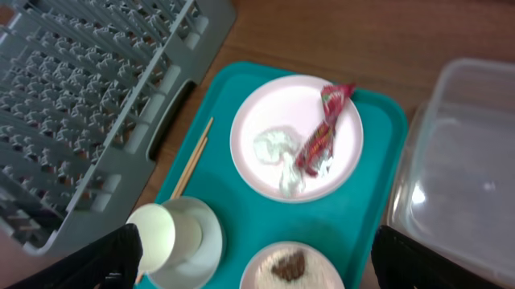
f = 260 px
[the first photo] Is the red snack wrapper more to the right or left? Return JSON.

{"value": "right"}

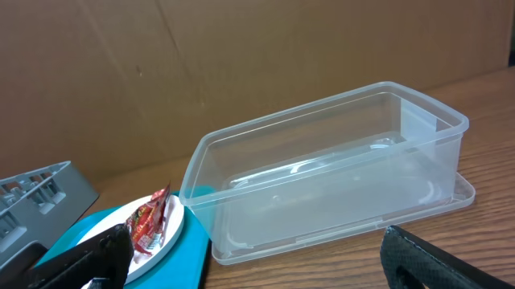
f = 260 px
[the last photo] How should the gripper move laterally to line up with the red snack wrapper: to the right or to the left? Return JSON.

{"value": "left"}

